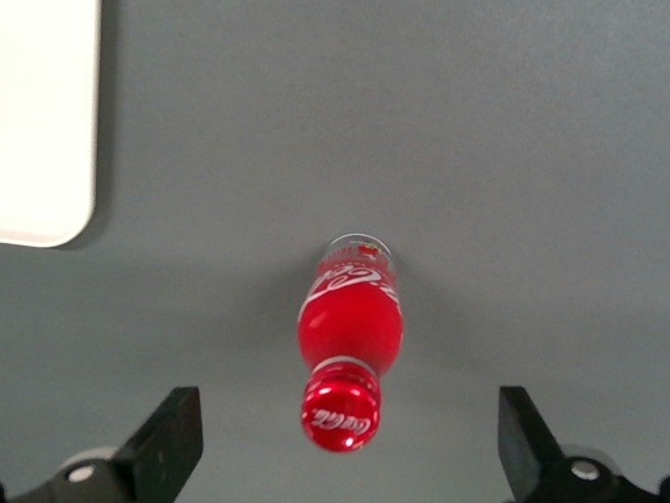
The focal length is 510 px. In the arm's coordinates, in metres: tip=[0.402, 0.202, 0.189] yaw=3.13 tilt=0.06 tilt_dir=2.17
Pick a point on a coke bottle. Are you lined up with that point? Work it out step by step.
Coke bottle: pixel (348, 351)
Spot straight below the gripper: (350, 316)
Error right in the picture ≈ 0.000 m
Error up in the picture ≈ -0.010 m
Picture right, in the arm's axes = (cos(yaw), sin(yaw)) = (cos(3.13), sin(3.13)) = (-1.000, 0.012)
Picture up, in the arm's axes = (-sin(yaw), cos(yaw)) = (-0.012, -1.000)
Move = error right × picture right + error up × picture up = 0.000 × (-1.000, 0.012) + (-0.010) × (-0.012, -1.000) = (0.000, 0.010) m
Goal = tip + move = (0.402, 0.202) + (0.000, 0.010) = (0.402, 0.212) m
Distance to move = √(0.000² + 0.010²) = 0.010 m
Lined up (within 0.02 m)? 0.010 < 0.02, so yes
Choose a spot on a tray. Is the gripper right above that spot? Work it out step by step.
Tray: pixel (16, 78)
Spot straight below the gripper: (350, 316)
Error right in the picture ≈ -0.215 m
Error up in the picture ≈ 0.120 m
Picture right, in the arm's axes = (cos(yaw), sin(yaw)) = (cos(3.13), sin(3.13)) = (-1.000, 0.012)
Picture up, in the arm's axes = (-sin(yaw), cos(yaw)) = (-0.012, -1.000)
Move = error right × picture right + error up × picture up = -0.215 × (-1.000, 0.012) + 0.120 × (-0.012, -1.000) = (0.214, -0.123) m
Goal = tip + move = (0.402, 0.202) + (0.214, -0.123) = (0.616, 0.079) m
Distance to move = √(0.214² + (-0.123)²) = 0.247 m
Lined up (within 0.02 m)? 0.247 ≥ 0.02, so no
